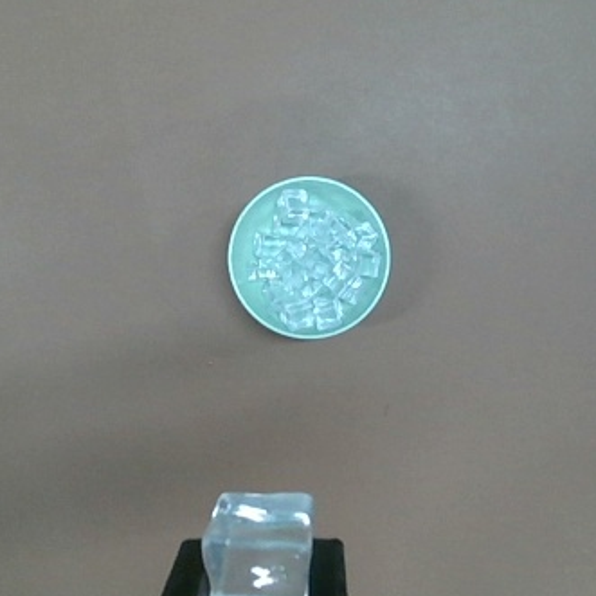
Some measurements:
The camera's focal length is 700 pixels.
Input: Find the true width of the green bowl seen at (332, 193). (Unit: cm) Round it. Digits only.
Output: 13
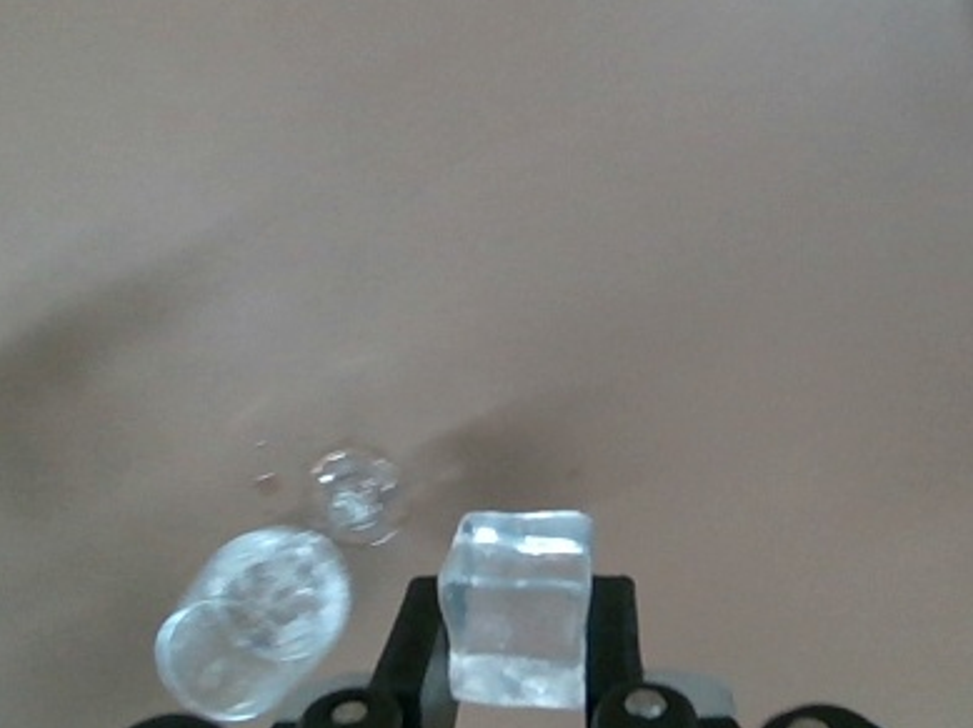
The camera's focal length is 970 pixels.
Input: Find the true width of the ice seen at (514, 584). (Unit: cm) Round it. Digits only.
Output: 2
